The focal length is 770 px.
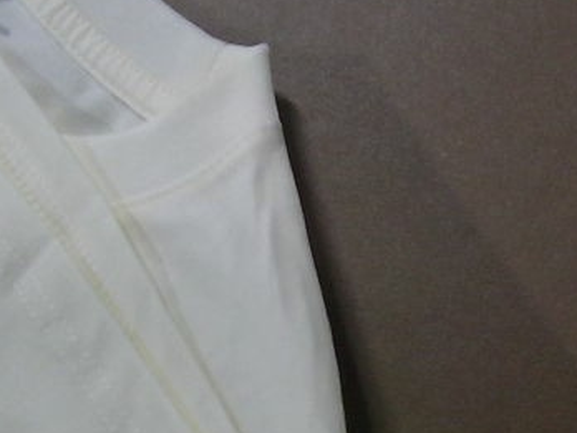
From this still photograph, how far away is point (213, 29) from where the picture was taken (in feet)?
0.720

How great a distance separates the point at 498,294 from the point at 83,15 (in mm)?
141

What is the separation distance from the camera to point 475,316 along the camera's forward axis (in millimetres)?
193

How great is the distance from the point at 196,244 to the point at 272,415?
51mm

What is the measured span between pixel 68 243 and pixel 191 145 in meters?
0.044

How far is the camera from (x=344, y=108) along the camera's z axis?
0.686ft

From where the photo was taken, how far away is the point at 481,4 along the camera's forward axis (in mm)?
207

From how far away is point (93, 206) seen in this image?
0.707ft

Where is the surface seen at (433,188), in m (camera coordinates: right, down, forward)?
(0.038, -0.007, 0.201)

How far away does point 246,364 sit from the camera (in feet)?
0.642

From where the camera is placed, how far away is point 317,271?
0.203 metres

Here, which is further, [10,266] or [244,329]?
[10,266]

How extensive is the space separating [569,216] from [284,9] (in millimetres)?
95

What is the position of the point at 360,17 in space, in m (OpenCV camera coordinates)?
(0.020, -0.054, 0.213)

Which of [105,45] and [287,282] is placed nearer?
[287,282]

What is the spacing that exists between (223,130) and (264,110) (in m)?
0.013

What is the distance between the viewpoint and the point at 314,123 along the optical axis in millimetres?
210

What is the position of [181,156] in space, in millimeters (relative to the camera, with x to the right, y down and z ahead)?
(-30, -16, 214)

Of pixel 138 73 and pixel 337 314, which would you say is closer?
pixel 337 314

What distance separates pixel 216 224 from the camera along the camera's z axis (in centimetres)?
20.7

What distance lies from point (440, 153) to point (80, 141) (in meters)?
0.101
